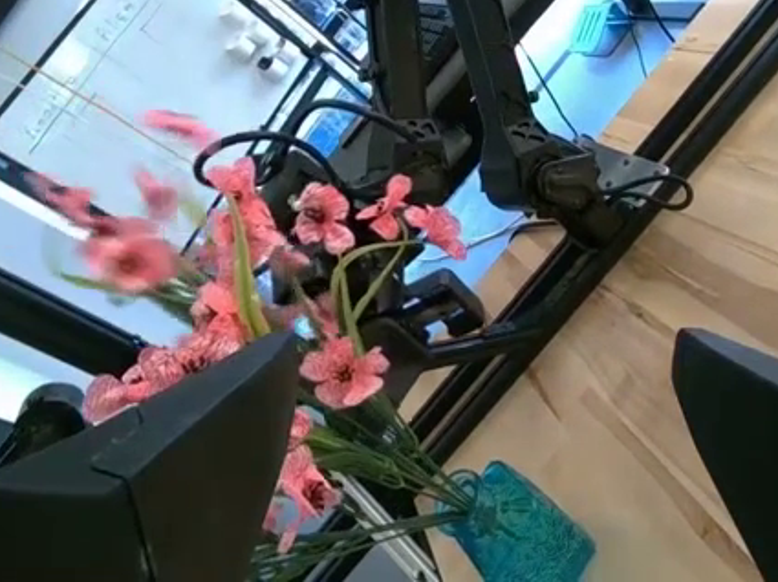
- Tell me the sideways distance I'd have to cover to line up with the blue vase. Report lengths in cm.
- right 4.8 cm
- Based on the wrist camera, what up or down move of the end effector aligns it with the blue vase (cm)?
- down 27.7 cm
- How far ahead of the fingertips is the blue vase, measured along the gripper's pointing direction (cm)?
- 22.2 cm
